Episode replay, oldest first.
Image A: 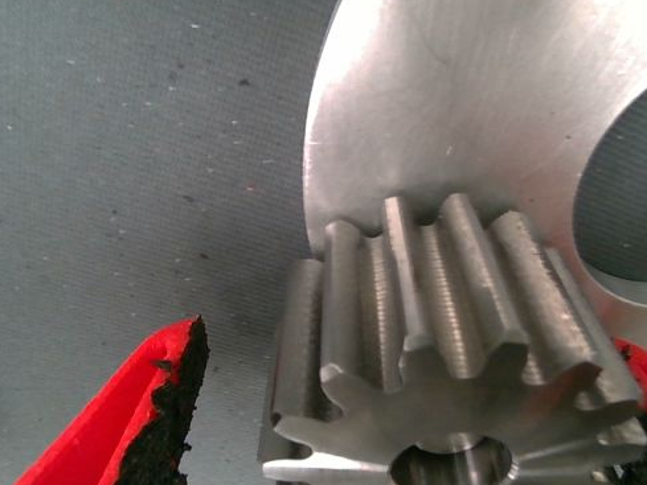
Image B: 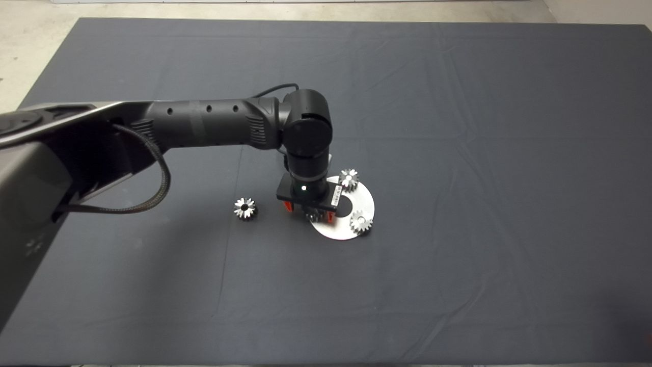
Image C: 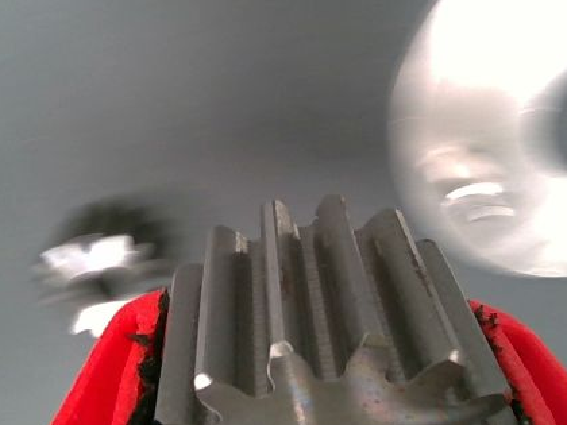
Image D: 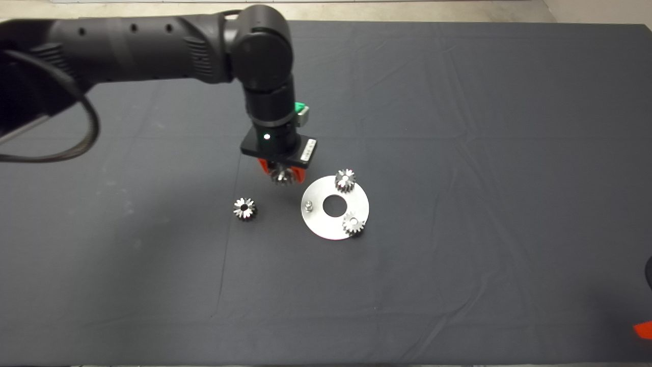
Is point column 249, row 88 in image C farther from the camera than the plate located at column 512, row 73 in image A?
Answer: yes
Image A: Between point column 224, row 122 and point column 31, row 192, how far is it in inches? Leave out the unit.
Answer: 1.5
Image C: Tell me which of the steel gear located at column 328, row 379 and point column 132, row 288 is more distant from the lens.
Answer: point column 132, row 288
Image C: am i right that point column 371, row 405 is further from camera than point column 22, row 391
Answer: no
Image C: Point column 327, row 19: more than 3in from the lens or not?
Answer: yes
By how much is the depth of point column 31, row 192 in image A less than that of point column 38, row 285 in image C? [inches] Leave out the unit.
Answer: 4.5
